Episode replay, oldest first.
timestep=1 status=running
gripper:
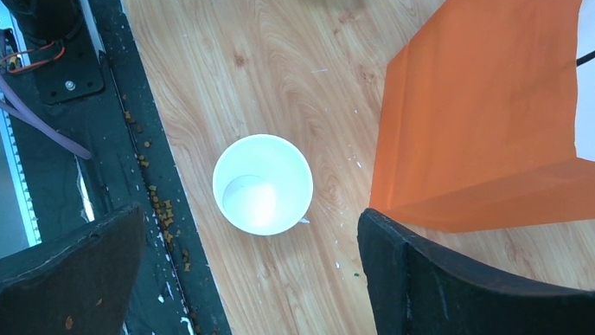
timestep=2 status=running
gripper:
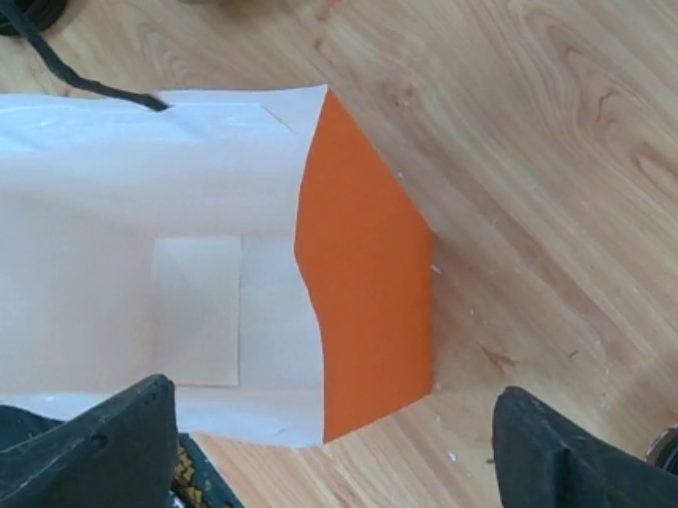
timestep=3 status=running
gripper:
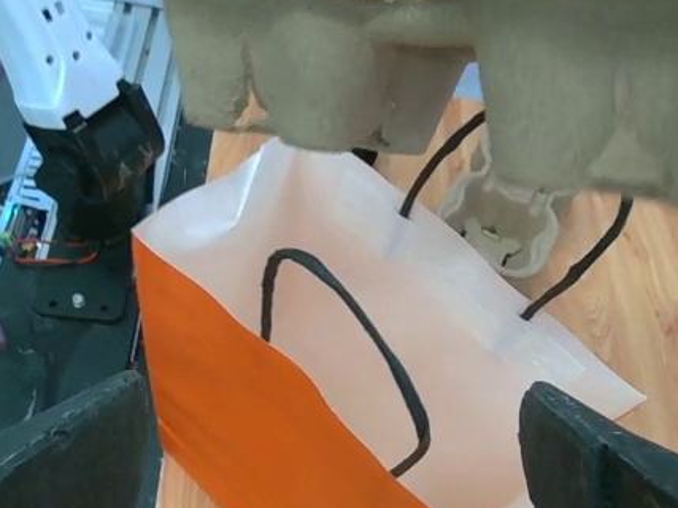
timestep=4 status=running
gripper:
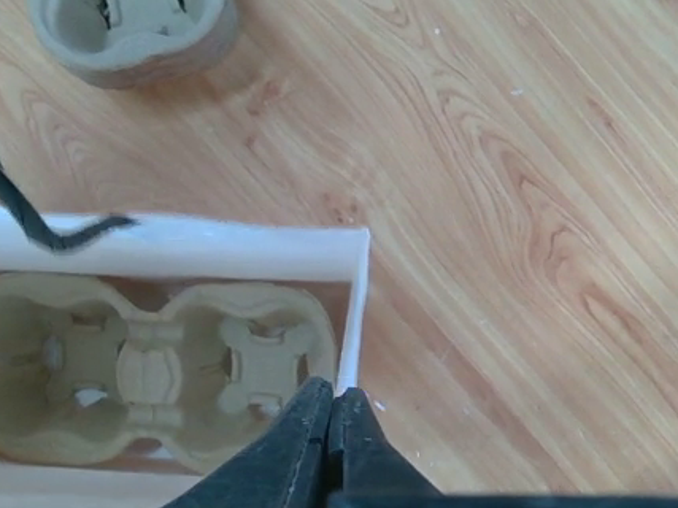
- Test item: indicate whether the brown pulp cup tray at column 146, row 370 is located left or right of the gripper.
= left
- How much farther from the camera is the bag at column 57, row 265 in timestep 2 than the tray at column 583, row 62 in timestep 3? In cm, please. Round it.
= 12
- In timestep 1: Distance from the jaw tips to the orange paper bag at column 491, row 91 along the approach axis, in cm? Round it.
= 14
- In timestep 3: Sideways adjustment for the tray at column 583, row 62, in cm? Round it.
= 5 to the right
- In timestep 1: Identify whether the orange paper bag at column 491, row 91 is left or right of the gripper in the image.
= right
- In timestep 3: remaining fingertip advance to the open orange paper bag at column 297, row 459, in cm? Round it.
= 7
